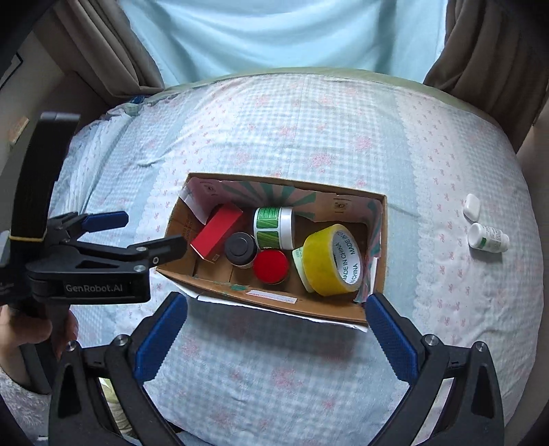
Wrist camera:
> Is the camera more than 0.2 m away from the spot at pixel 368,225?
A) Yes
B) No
A)
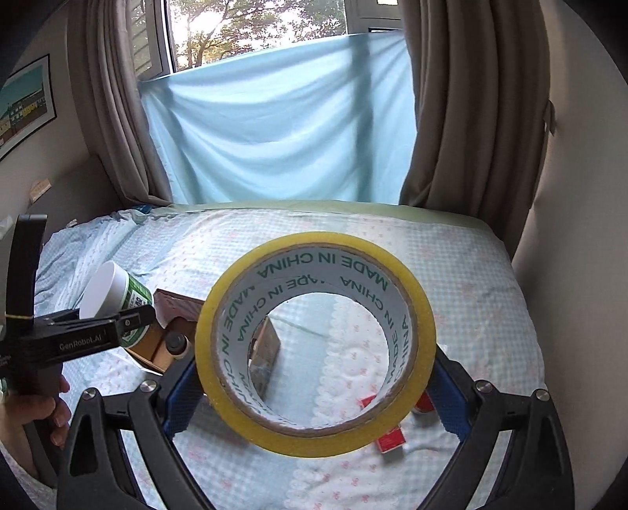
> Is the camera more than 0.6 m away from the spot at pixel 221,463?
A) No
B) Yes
A)
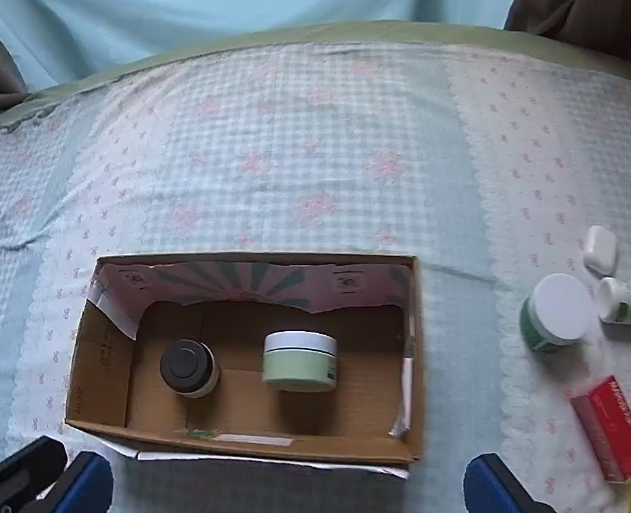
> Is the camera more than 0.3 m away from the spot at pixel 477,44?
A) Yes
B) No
A)
